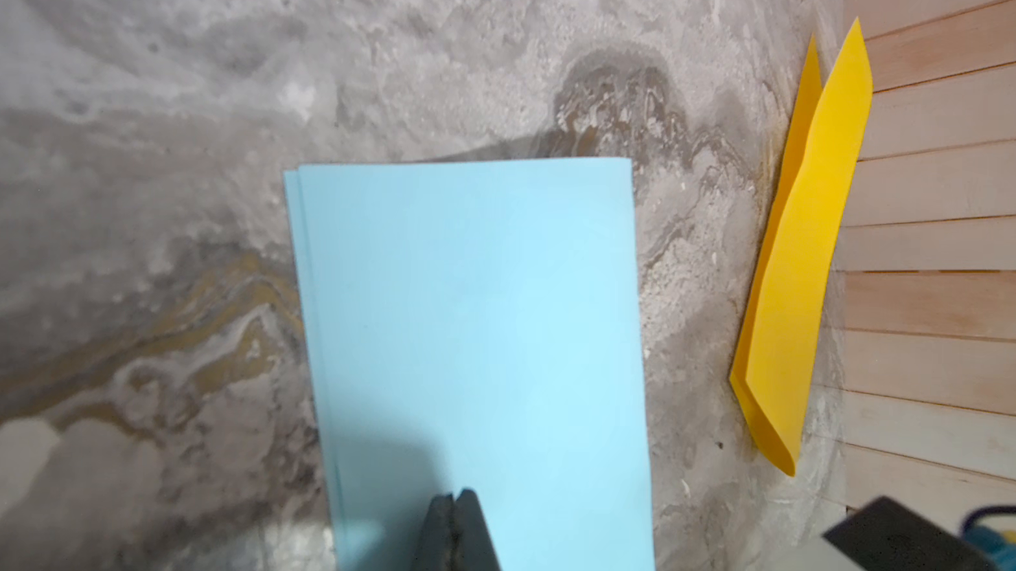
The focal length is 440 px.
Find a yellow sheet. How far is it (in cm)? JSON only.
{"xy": [773, 364], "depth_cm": 24.0}
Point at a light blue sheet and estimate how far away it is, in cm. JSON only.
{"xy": [466, 269], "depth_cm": 9.7}
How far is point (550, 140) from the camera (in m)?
0.12
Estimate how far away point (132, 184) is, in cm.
6.3
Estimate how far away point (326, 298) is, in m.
0.08
